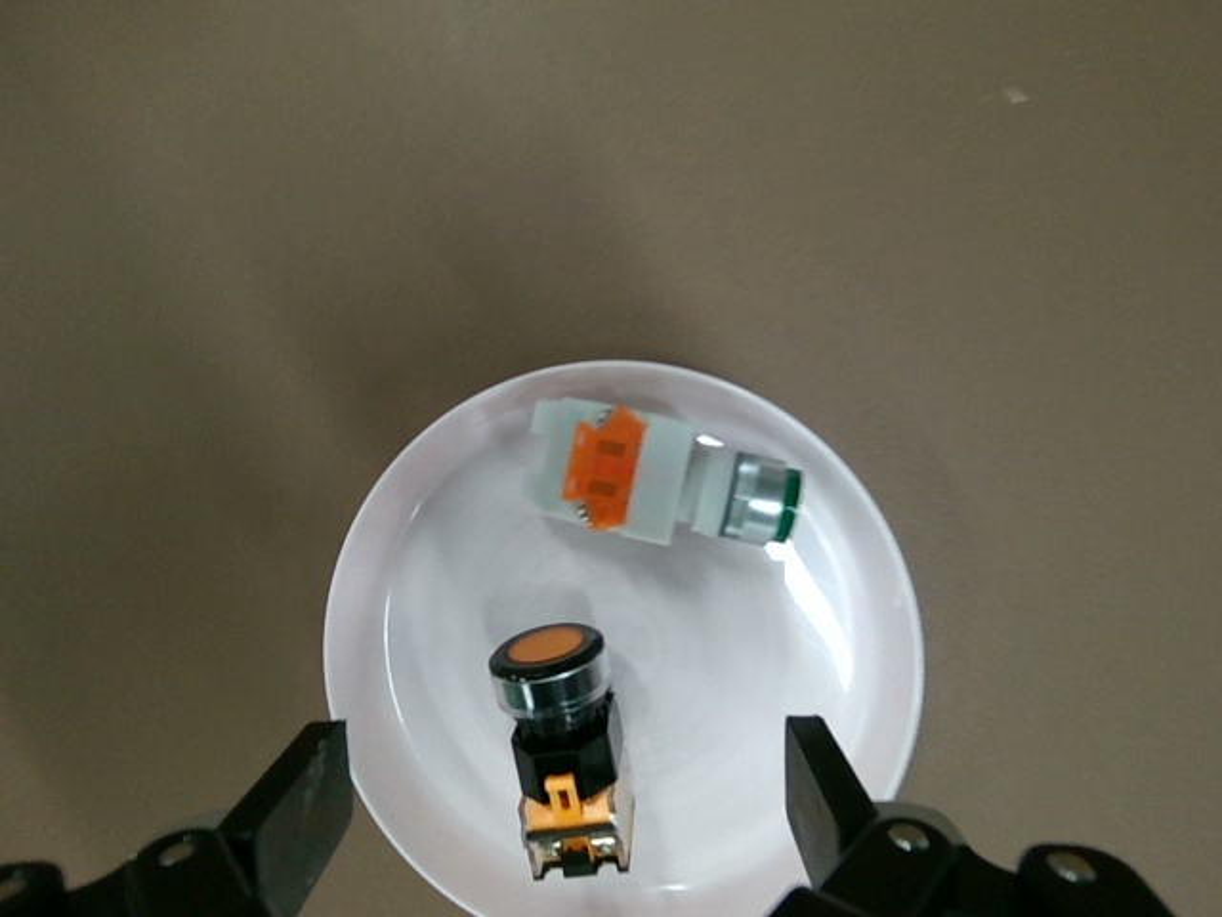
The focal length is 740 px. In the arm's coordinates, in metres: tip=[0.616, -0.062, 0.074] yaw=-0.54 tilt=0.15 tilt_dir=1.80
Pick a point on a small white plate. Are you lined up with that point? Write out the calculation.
Small white plate: pixel (411, 572)
Where the gripper would land: (593, 670)
Error right in the picture ≈ -0.065 m
Error up in the picture ≈ 0.023 m
Picture right, in the arm's axes = (cos(yaw), sin(yaw)) = (cos(-0.54), sin(-0.54)) = (0.858, -0.514)
Picture up, in the arm's axes = (-sin(yaw), cos(yaw)) = (0.514, 0.858)
Move = error right × picture right + error up × picture up = -0.065 × (0.858, -0.514) + 0.023 × (0.514, 0.858) = (-0.044, 0.053) m
New position = tip + move = (0.616, -0.062) + (-0.044, 0.053) = (0.572, -0.009) m
Distance to move = √((-0.044)² + 0.053²) = 0.069 m
Lined up (within 0.02 m)? 0.069 ≥ 0.02, so no
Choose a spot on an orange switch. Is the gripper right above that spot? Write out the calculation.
Orange switch: pixel (560, 738)
Where the gripper would land: (593, 670)
Error right in the picture ≈ -0.010 m
Error up in the picture ≈ -0.020 m
Picture right, in the arm's axes = (cos(yaw), sin(yaw)) = (cos(-0.54), sin(-0.54)) = (0.858, -0.514)
Picture up, in the arm's axes = (-sin(yaw), cos(yaw)) = (0.514, 0.858)
Move = error right × picture right + error up × picture up = -0.010 × (0.858, -0.514) + (-0.020) × (0.514, 0.858) = (-0.019, -0.012) m
New position = tip + move = (0.616, -0.062) + (-0.019, -0.012) = (0.597, -0.074) m
Distance to move = √((-0.019)² + (-0.012)²) = 0.022 m
Lined up (within 0.02 m)? 0.022 ≥ 0.02, so no
